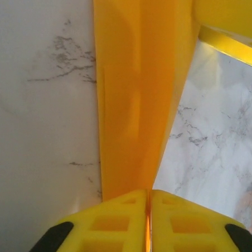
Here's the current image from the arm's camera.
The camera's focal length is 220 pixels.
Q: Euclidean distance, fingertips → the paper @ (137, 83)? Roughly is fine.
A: 0.05 metres
